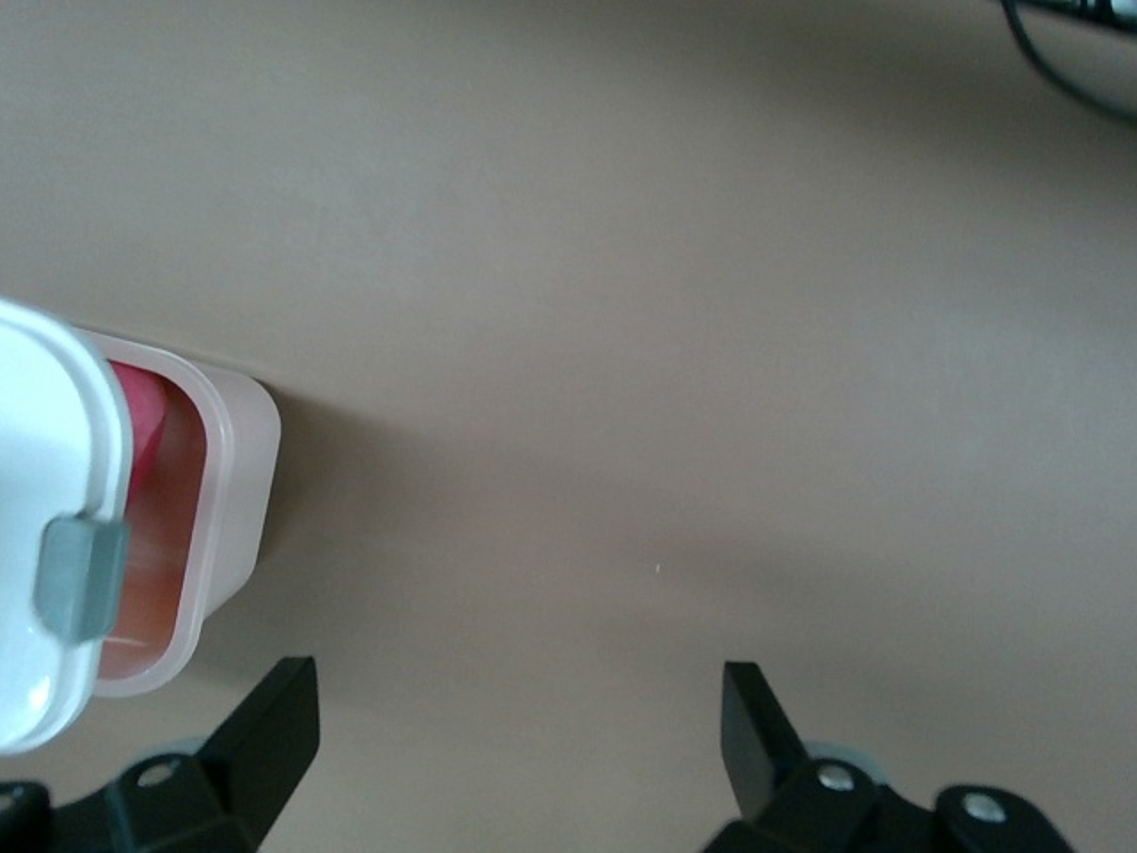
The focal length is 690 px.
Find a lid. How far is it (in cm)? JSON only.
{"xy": [64, 422], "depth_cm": 33.9}
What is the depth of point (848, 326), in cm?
55.5
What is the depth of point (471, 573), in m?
0.586
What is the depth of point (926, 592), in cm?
57.5
